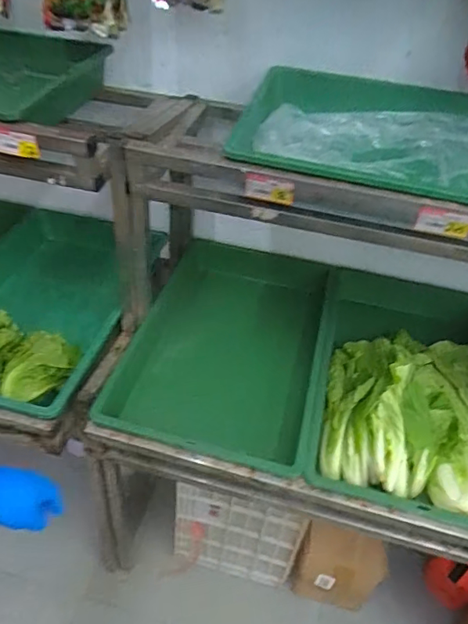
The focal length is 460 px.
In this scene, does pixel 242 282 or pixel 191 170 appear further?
pixel 242 282

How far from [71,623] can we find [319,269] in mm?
1128

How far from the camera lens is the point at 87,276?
127.4 cm

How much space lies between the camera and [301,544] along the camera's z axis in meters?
1.136

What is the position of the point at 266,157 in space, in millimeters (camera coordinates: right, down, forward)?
(49, -236, 704)

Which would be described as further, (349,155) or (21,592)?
(21,592)

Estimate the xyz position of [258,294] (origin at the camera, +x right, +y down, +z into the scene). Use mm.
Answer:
(66, -47, 1267)

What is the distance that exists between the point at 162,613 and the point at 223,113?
130.4cm

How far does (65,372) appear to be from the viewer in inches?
34.43

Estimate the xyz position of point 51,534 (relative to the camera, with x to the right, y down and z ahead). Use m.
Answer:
(-0.526, 0.639, 1.330)

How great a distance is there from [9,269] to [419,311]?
1126mm

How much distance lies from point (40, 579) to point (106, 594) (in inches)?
7.32

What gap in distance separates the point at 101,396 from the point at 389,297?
0.778 metres

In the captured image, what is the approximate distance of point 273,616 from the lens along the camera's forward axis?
121.0 centimetres

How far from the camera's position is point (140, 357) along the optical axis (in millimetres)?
1018

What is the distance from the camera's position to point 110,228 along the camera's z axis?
4.475 ft

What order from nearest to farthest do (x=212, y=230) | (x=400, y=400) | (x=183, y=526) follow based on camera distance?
1. (x=400, y=400)
2. (x=183, y=526)
3. (x=212, y=230)

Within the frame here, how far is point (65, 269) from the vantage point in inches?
50.91

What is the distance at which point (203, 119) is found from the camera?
1133 mm

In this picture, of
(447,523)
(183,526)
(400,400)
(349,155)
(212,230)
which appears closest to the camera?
(447,523)

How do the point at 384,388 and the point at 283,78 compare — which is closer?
the point at 384,388

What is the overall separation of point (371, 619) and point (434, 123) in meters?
1.235

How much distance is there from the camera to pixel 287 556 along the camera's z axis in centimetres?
116.2
